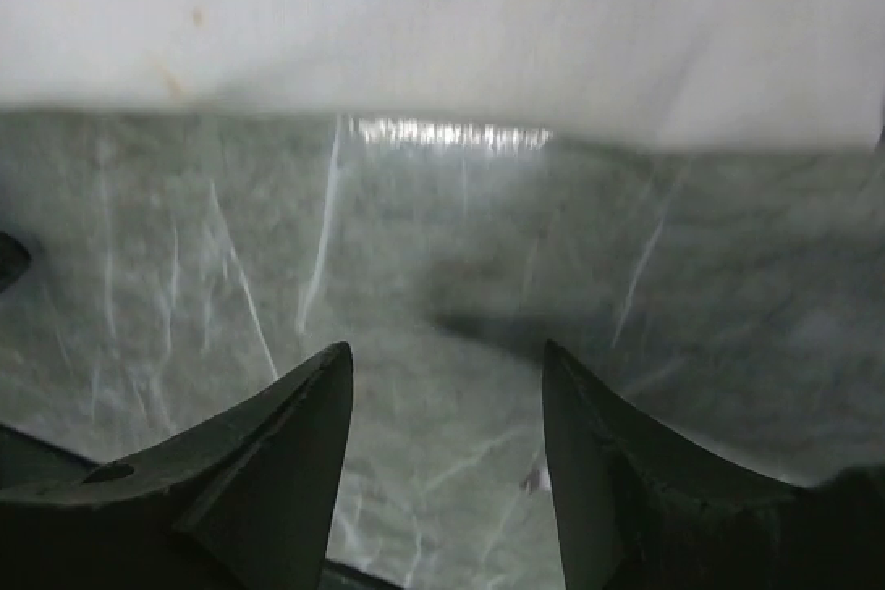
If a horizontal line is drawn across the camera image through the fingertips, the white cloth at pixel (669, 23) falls above it.
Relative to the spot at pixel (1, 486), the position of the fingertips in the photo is higher.
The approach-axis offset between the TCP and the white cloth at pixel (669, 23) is 1cm.
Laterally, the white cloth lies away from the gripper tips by 4cm to the right.
